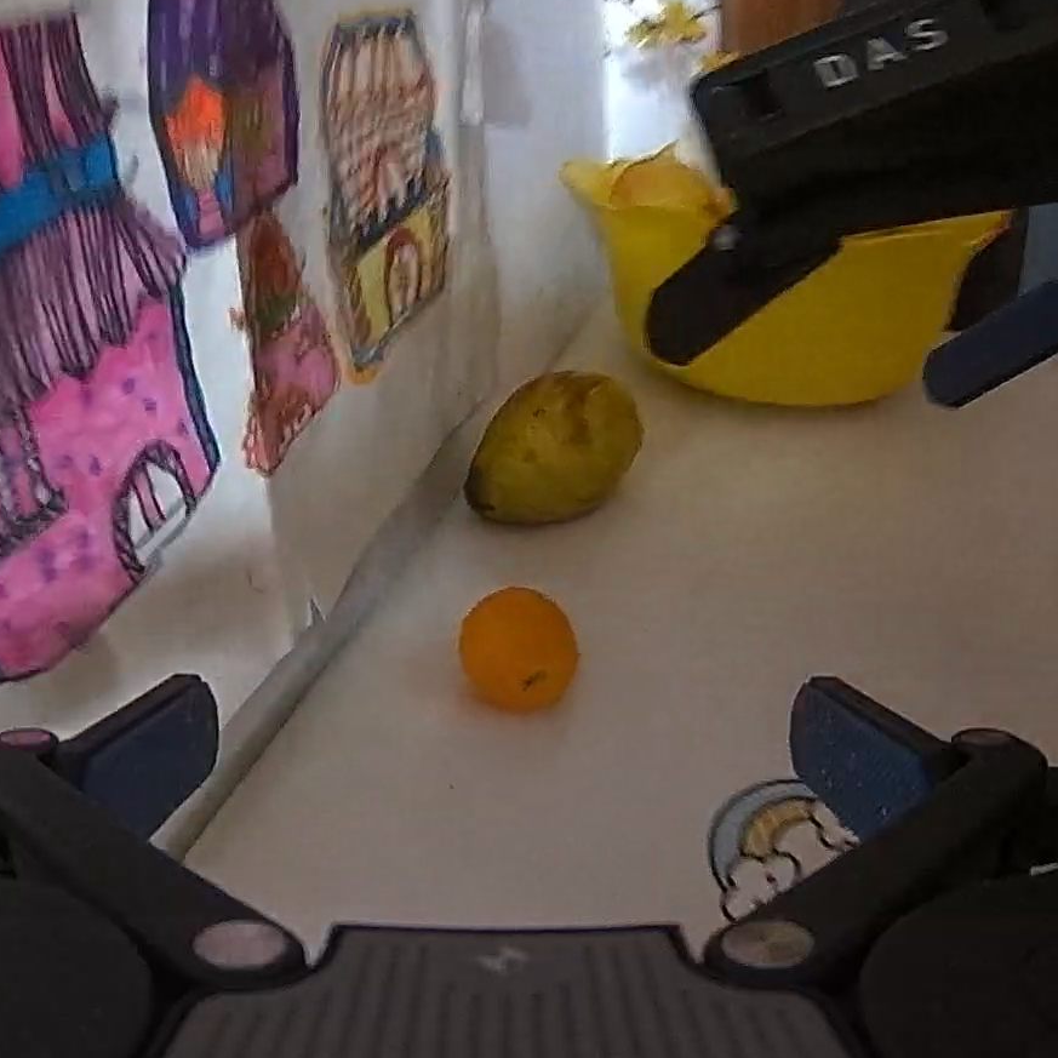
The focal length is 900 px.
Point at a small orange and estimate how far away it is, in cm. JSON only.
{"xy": [519, 640], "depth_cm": 23.9}
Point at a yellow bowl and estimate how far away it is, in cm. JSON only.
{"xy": [856, 333], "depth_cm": 36.5}
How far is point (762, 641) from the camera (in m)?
0.270
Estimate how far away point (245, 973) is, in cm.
5.6
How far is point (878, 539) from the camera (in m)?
0.318
